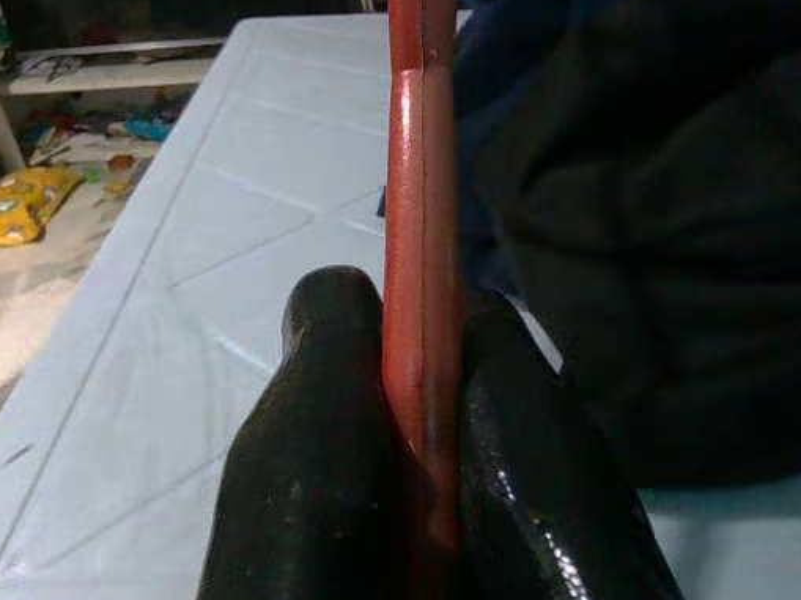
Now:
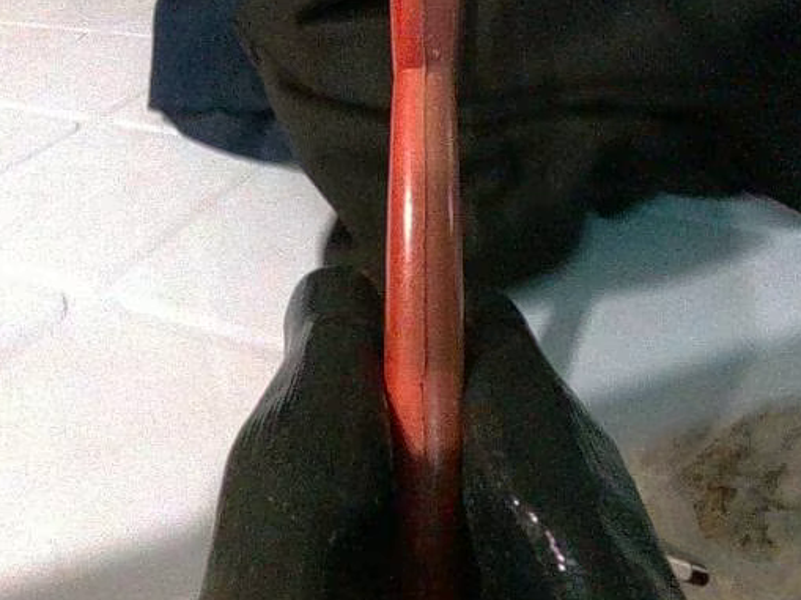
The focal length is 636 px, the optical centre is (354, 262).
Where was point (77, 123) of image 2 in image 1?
[311, 214]
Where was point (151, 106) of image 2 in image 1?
[380, 212]
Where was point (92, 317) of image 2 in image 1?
hidden
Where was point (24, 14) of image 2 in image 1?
[271, 96]
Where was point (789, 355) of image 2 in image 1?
out of view
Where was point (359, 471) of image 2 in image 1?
on the gripper
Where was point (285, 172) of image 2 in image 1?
hidden
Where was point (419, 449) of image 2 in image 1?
moved
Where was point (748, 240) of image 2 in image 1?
out of view
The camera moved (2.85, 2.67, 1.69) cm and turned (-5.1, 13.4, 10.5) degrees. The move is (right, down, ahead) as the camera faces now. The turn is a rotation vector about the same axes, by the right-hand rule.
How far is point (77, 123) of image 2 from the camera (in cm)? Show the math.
Same point in image 1: (311, 214)
Lens distortion: small
Without the rotation = (311, 214) rotated by (5.1, -13.4, -10.5) degrees = (142, 176)
Shift in x = 142 - 77 = 65 px
Pixels from centre = 142 - 354 = -212 px
Depth = (focal length * move right - pixels from centre * move ahead) / shift = (636 * 2.85 - (-212) * 1.69) / 65 = (1812.6 - (-358.28)) / 65 = 2170.88 / 65 = 33.4 cm
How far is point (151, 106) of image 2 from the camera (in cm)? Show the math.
Same point in image 1: (380, 212)
Lens distortion: small
Without the rotation = (380, 212) rotated by (5.1, -13.4, -10.5) degrees = (215, 163)
Shift in x = 215 - 151 = 64 px
Pixels from centre = 215 - 354 = -139 px
Depth = (focal length * move right - pixels from centre * move ahead) / shift = (636 * 2.85 - (-139) * 1.69) / 64 = (1812.6 - (-234.91)) / 64 = 2047.51 / 64 = 32.0 cm
